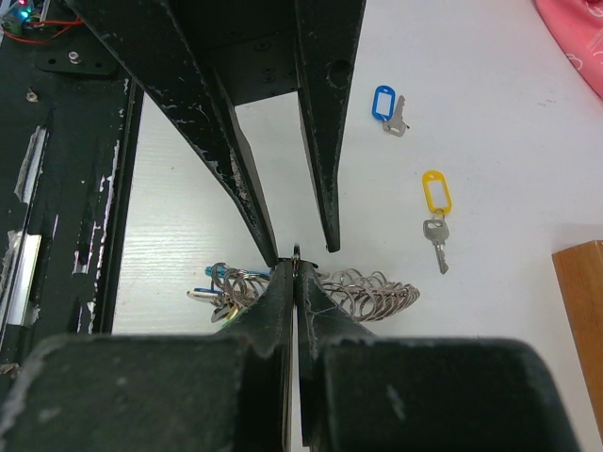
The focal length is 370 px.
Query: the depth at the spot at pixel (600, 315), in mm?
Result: Roughly 309 mm
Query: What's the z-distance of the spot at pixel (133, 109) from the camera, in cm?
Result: Roughly 34.3 cm
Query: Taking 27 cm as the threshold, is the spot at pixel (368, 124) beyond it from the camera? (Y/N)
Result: Y
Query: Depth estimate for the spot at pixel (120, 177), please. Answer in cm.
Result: Roughly 31.9 cm
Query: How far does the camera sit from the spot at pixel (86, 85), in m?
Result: Roughly 0.341 m
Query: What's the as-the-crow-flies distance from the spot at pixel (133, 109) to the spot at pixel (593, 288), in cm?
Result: Roughly 44.3 cm
